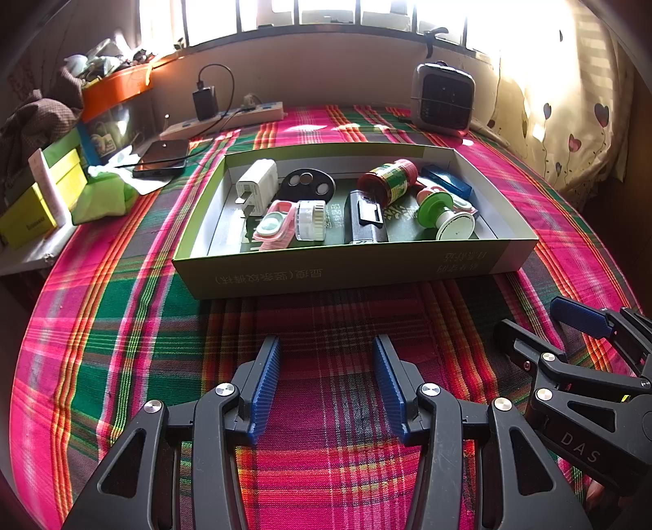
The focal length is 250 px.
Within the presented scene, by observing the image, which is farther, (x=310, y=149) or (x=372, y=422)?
(x=310, y=149)

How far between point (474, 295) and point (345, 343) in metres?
0.09

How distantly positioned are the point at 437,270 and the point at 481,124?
1.868 ft

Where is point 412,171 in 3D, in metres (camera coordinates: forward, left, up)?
(0.199, -0.077, 0.093)

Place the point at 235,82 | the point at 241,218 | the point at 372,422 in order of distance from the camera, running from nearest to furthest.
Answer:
1. the point at 372,422
2. the point at 241,218
3. the point at 235,82

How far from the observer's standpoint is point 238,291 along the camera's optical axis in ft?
0.46

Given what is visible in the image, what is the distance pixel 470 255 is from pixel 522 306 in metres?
0.06

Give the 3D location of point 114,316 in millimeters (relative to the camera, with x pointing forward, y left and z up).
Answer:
(137, 158, -29)

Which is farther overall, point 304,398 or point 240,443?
point 304,398

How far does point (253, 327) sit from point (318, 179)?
126mm

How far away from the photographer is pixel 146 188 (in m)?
0.22

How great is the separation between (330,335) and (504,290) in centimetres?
13.0

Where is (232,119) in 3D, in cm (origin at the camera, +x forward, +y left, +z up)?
(38.2, 17.3, 29.7)

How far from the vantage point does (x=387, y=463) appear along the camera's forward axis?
88 mm

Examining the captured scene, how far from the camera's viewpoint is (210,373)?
0.12 metres

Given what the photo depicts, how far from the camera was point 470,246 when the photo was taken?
0.13 metres

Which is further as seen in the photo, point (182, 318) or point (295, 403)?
point (182, 318)

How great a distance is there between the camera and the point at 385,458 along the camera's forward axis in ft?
0.30

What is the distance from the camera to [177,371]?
11.6 centimetres

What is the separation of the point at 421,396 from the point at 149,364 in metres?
0.14

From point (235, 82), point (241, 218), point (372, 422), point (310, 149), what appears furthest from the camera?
point (235, 82)

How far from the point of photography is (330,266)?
0.13 m

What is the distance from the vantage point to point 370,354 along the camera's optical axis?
4.92 inches
